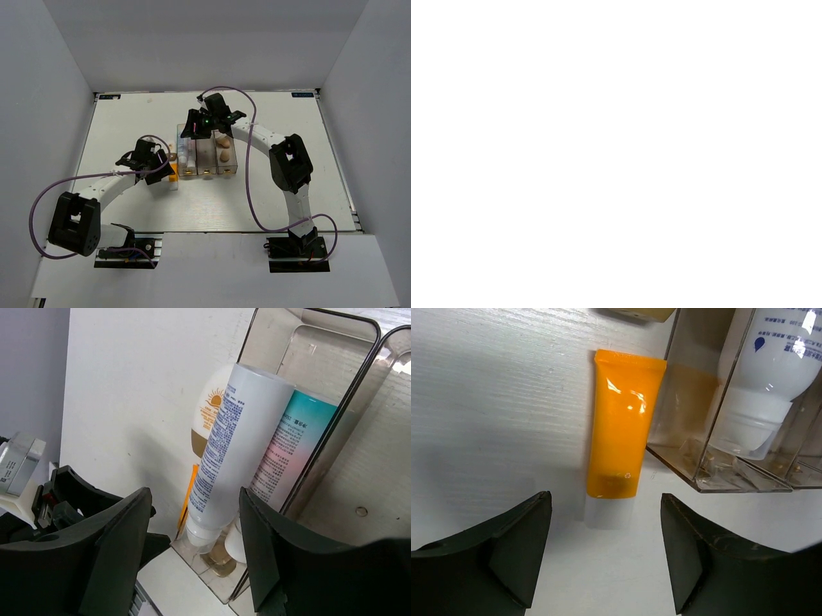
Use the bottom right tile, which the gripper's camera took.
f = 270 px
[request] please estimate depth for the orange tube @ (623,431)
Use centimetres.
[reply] 16.6 centimetres.
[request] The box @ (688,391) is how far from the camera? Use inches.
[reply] 7.5 inches.
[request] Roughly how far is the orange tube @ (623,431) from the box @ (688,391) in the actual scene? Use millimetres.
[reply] 61 millimetres.
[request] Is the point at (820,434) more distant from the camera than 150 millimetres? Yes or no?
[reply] Yes.
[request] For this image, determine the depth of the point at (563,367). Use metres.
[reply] 0.151 metres.
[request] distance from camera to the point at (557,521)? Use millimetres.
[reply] 192 millimetres.
